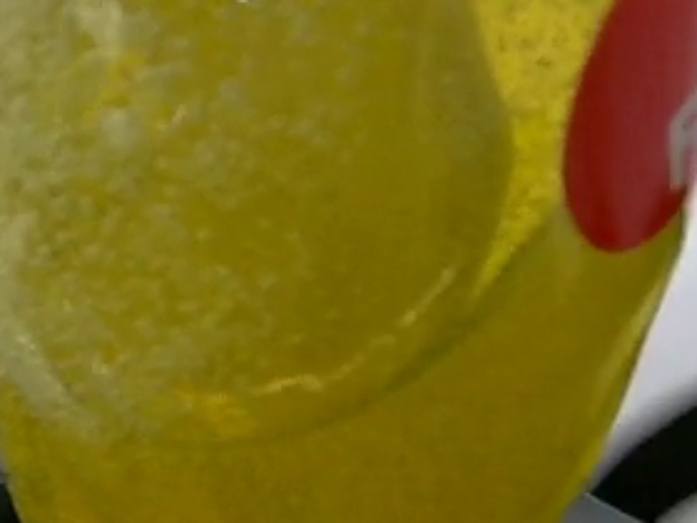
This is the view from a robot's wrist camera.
1. How far from the camera would you say the surface at column 115, row 349 is?
The camera sees the surface at column 115, row 349 at a depth of 0.051 m.
2. For this image, determine the depth of the surface at column 304, row 369.
The camera sees the surface at column 304, row 369 at a depth of 0.051 m.
3. Less than 0.03 m between the lens and the surface at column 220, row 145?
nope
